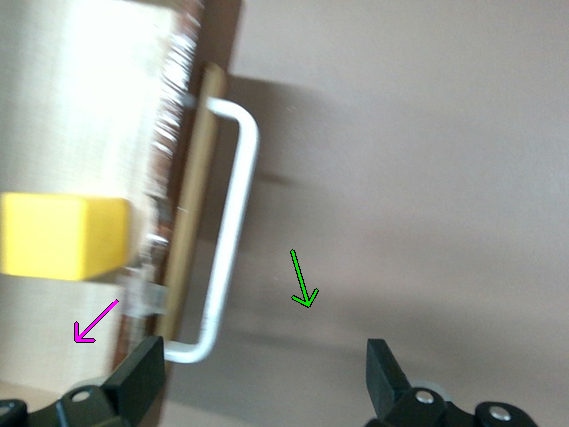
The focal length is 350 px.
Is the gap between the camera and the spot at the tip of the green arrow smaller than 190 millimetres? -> nope
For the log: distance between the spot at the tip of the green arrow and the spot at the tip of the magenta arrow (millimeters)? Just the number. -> 207
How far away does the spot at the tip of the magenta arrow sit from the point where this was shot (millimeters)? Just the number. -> 260
